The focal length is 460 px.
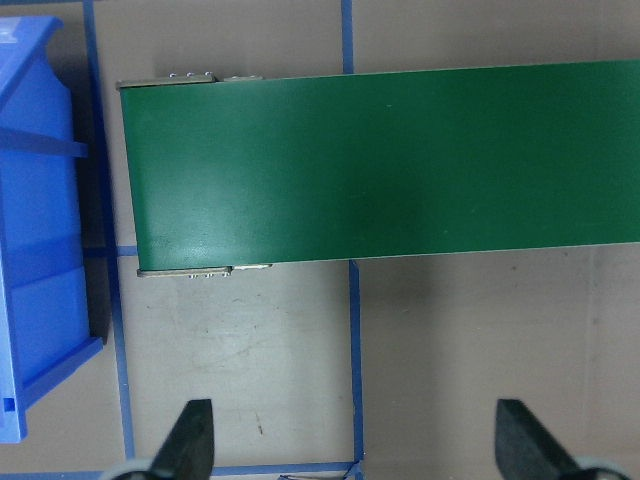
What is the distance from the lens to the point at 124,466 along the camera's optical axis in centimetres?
48.4

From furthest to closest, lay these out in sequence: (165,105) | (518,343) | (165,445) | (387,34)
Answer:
(518,343) → (387,34) → (165,105) → (165,445)

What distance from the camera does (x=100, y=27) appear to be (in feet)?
1.43

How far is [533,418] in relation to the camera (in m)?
0.13

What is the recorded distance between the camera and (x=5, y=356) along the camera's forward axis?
330 mm

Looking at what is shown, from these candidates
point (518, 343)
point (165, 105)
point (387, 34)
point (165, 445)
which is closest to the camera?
point (165, 445)

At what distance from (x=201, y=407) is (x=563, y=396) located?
0.46 m

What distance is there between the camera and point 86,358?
0.43 meters

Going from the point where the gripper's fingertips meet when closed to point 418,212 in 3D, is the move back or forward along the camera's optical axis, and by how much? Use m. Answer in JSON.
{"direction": "forward", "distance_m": 0.225}

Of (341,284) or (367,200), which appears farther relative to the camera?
(341,284)

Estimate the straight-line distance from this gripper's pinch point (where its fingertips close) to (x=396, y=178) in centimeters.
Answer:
25.1

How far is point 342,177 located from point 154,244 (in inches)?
6.54

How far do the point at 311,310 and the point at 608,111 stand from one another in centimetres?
31.7

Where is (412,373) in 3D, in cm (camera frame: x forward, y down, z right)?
(47.8, 13.9, 9.1)

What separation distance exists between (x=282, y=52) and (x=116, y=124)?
0.570 feet

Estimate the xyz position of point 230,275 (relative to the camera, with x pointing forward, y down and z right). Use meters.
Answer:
(0.463, 0.036, -0.094)

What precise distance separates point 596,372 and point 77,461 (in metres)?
0.55

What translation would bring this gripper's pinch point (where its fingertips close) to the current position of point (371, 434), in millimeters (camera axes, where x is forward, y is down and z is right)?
(324, 146, 38)

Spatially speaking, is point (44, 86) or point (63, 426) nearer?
point (44, 86)

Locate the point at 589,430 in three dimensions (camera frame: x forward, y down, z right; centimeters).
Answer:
(48.8, 20.3, 28.1)

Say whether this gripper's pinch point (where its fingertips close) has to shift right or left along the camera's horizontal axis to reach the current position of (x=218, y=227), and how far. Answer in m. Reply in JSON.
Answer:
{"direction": "left", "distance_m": 0.100}

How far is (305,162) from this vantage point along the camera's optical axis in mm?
379

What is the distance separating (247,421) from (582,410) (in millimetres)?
352

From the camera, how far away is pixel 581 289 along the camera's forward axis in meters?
0.47

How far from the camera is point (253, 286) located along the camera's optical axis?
46.5 cm

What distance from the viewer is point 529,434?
4.84 inches

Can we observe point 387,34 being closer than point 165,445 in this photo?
No
